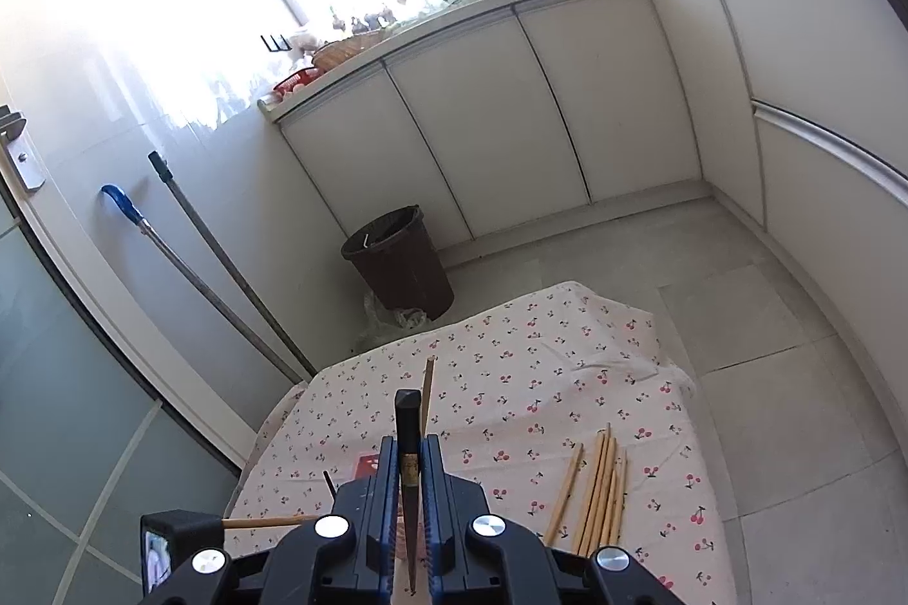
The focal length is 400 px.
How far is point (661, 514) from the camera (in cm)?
27.0
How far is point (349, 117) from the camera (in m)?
1.028
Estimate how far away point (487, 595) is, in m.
0.067
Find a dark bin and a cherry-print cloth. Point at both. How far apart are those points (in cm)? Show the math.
Dark bin: pixel (393, 253), depth ≈ 101.9 cm
Cherry-print cloth: pixel (540, 370), depth ≈ 45.8 cm
Gap in the image plane ≈ 34.3 cm
Depth gap = 101.9 − 45.8 = 56.1 cm
Distance = √(gap in the image plane² + depth gap²) = √(34.3² + 56.1²) = 65.8 cm
